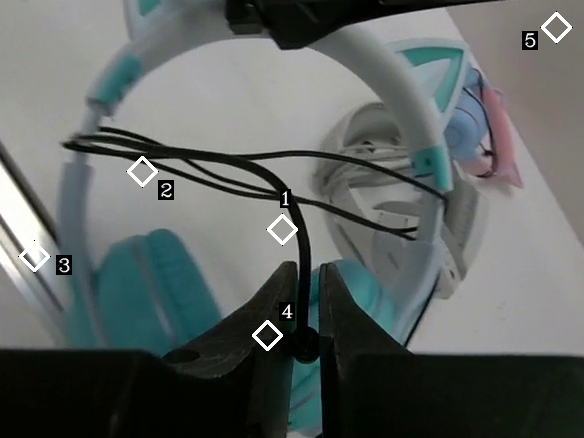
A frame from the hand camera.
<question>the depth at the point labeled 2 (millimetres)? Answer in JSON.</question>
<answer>{"value_mm": 393}</answer>
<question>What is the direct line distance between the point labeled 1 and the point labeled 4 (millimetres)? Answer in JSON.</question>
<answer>{"value_mm": 363}</answer>
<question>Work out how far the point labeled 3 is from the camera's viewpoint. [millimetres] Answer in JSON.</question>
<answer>{"value_mm": 337}</answer>
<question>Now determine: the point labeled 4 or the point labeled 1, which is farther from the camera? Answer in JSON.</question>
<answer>{"value": "point labeled 1"}</answer>
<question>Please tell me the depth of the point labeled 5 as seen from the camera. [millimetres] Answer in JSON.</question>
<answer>{"value_mm": 649}</answer>
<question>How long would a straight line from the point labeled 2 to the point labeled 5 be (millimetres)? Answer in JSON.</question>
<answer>{"value_mm": 631}</answer>
